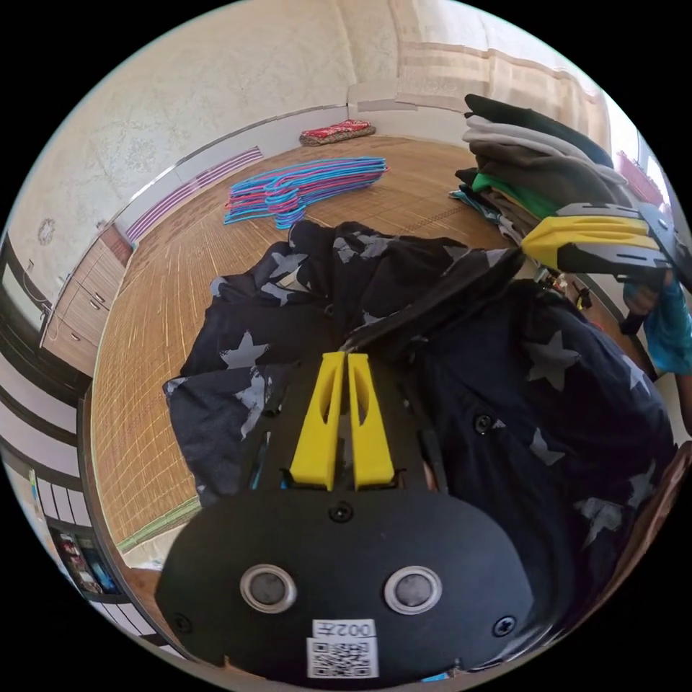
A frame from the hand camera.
1. Estimate the camera's range to point 489,438.
1: 16.8 cm 2: 32.8 cm 3: 8.6 cm
1: 16.8 cm
2. Guess how far point 383,182 is from the lens.
1: 53.3 cm 2: 31.7 cm
1: 53.3 cm
3. What depth does the camera see point 419,182 at?
1: 51.7 cm 2: 96.8 cm 3: 27.6 cm 4: 181.0 cm
1: 51.7 cm
4. I want to know how far point 305,243 is from the camera.
1: 55.6 cm 2: 33.8 cm
2: 33.8 cm
5. Work out how far point 200,239 is from the camera's viewpoint.
1: 31.4 cm 2: 56.1 cm
2: 56.1 cm
